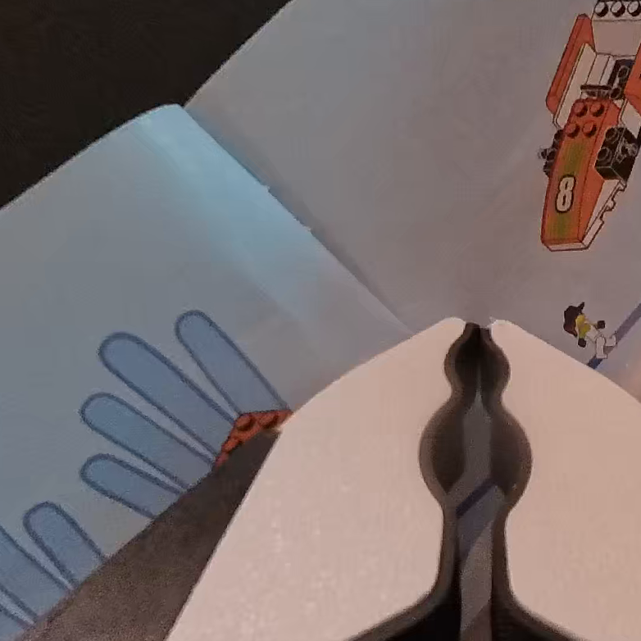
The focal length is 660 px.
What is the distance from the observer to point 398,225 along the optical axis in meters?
0.13

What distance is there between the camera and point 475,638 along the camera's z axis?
0.411 feet

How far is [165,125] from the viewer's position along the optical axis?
128 mm

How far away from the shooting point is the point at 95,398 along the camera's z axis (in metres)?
0.12

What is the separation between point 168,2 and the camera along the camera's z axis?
0.13 metres

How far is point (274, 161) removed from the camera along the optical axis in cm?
13.0

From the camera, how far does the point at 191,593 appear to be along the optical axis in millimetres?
74

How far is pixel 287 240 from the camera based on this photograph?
0.426 ft

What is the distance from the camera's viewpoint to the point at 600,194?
0.14m
